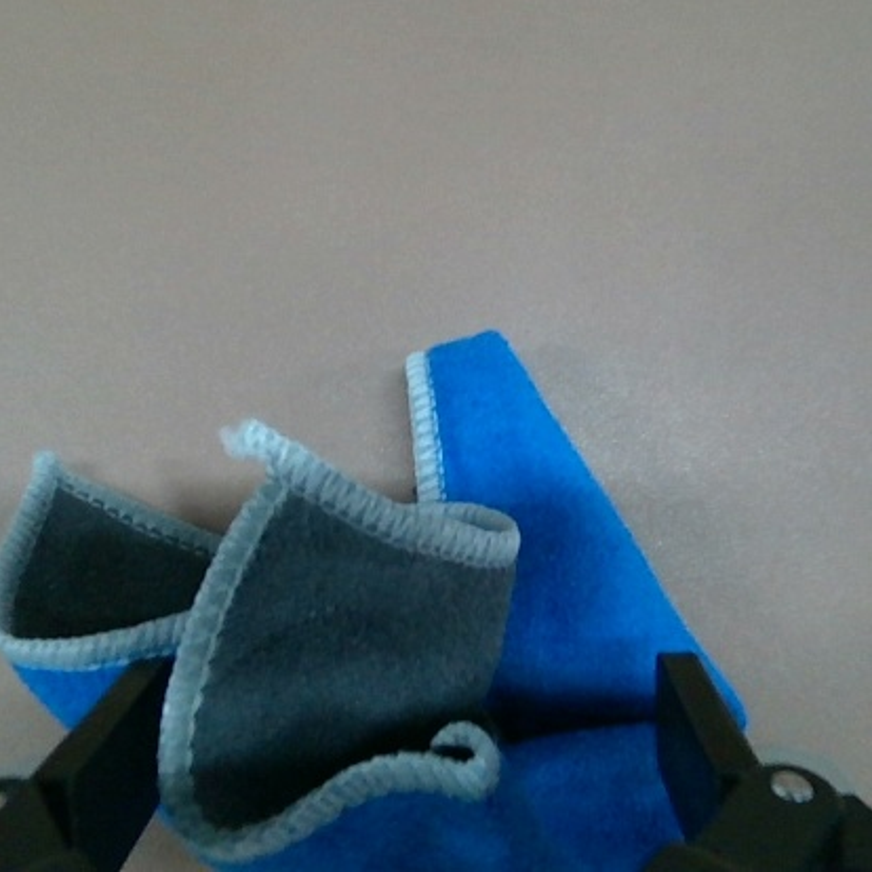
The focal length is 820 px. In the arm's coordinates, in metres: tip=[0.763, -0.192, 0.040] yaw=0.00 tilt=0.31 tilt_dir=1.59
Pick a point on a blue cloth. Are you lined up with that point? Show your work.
Blue cloth: pixel (578, 799)
Where the gripper would land: (418, 666)
Offset right in the picture ≈ 0.031 m
Offset up in the picture ≈ -0.025 m
Picture right, in the arm's axes = (cos(yaw), sin(yaw)) = (cos(0.00), sin(0.00)) = (1.000, 0.000)
Picture up, in the arm's axes = (-sin(yaw), cos(yaw)) = (0.000, 1.000)
Move = offset right * picture right + offset up * picture up = 0.031 * (1.000, 0.000) + (-0.025) * (0.000, 1.000) = (0.031, -0.025) m
Target = tip + move = (0.763, -0.192) + (0.031, -0.025) = (0.794, -0.217) m
Distance to move = sqrt(0.031^2 + (-0.025)^2) = 0.040 m
Lined up (within 0.02 m)? 0.040 >= 0.02, so no
